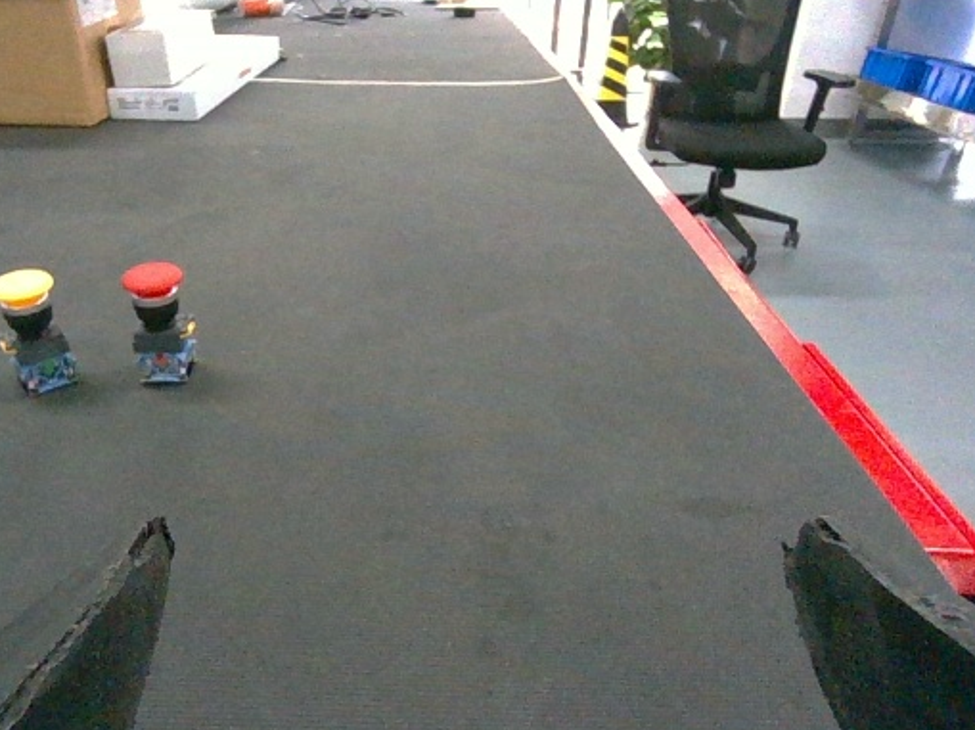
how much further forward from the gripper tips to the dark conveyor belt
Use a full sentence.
Moving straight along its axis, the tool tip reaches the level of the dark conveyor belt after 11.4 in.
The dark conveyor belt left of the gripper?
no
